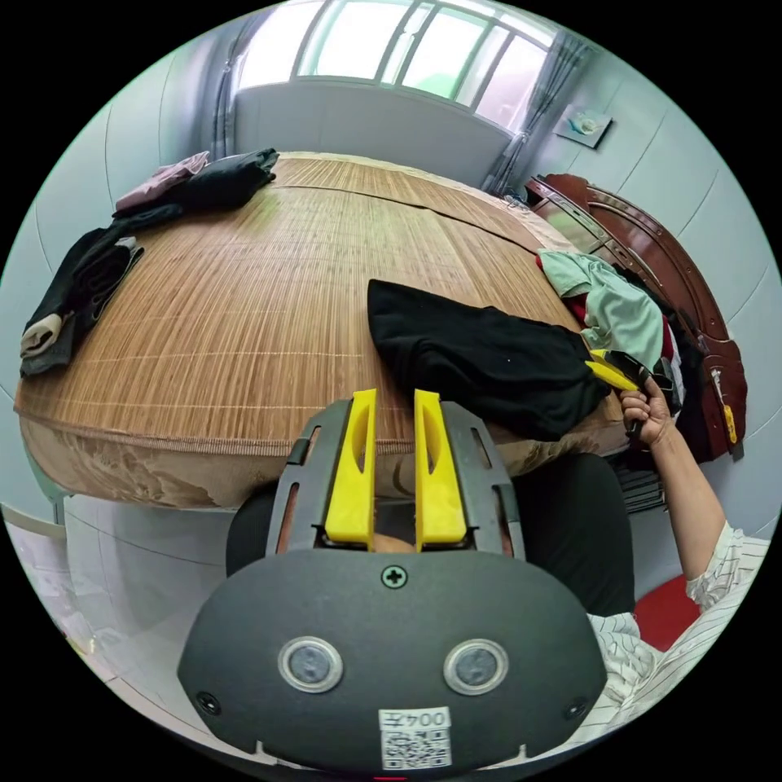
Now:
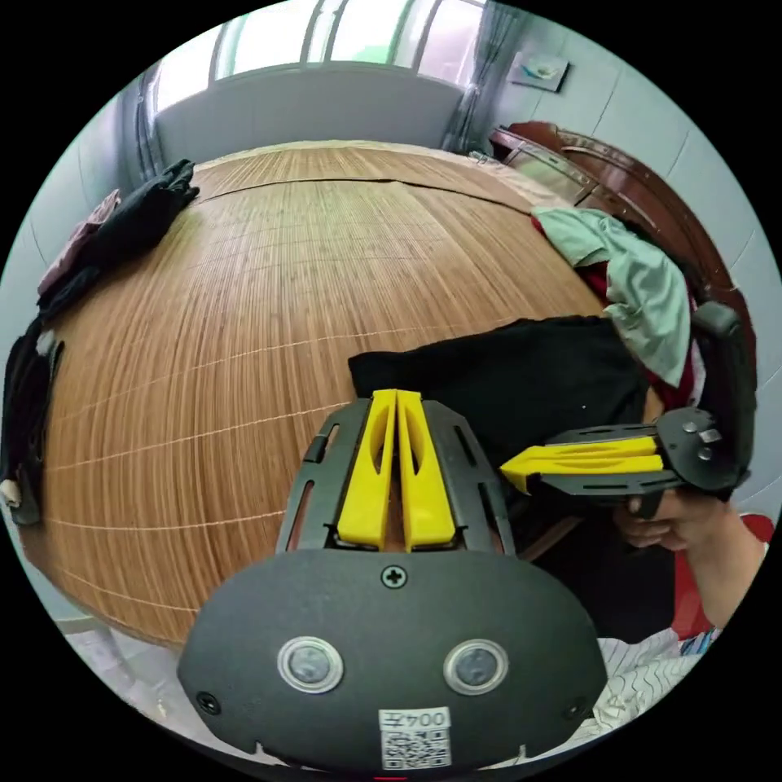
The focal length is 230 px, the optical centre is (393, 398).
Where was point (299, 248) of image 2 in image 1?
[351, 239]
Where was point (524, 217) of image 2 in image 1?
[530, 255]
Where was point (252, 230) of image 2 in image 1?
[319, 220]
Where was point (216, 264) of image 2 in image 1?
[293, 234]
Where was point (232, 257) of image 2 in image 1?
[305, 233]
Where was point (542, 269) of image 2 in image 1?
[527, 291]
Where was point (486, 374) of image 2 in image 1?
[453, 326]
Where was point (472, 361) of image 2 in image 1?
[445, 317]
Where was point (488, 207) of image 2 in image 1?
[499, 242]
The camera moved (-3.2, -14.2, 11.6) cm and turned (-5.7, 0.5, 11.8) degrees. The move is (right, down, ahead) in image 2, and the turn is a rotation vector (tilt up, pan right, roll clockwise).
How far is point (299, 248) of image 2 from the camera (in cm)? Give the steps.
Match in image 1: (351, 239)
Lens distortion: too large to triangulate
Depth ≈ 27.9 cm
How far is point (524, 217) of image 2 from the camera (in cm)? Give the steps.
Match in image 1: (530, 255)
Lens distortion: too large to triangulate
Depth ≈ 58.9 cm
